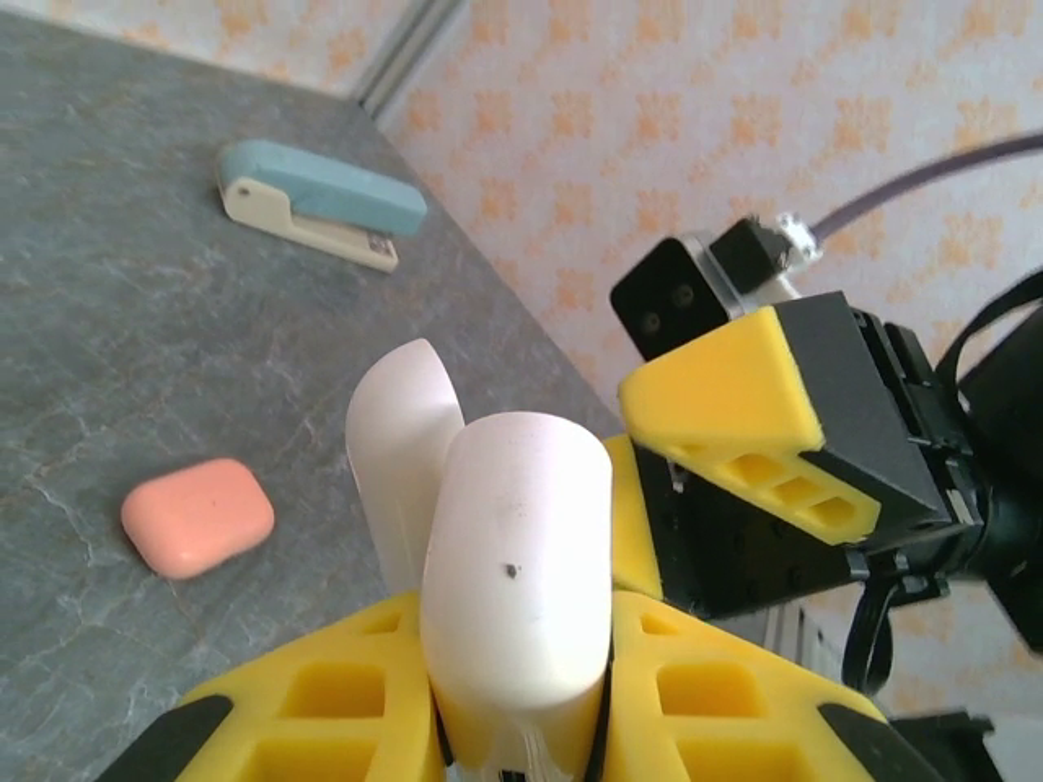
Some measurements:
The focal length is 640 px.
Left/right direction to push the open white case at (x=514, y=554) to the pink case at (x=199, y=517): left.
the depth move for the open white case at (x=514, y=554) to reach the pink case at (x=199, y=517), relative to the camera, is farther
